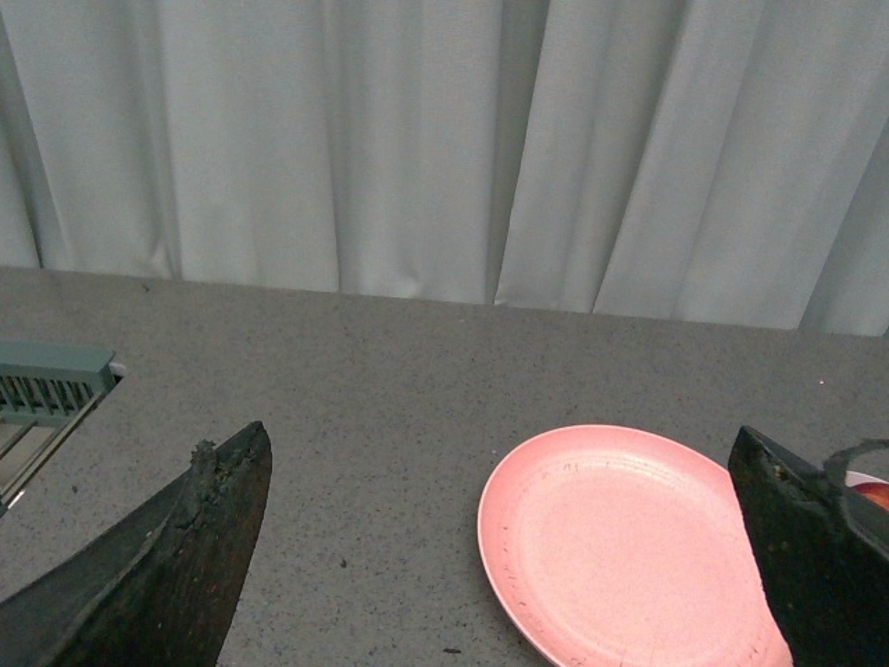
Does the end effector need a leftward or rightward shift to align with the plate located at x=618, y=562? right
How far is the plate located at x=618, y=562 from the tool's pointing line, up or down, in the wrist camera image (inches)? 10.7 inches down
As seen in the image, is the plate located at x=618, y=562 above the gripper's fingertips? no
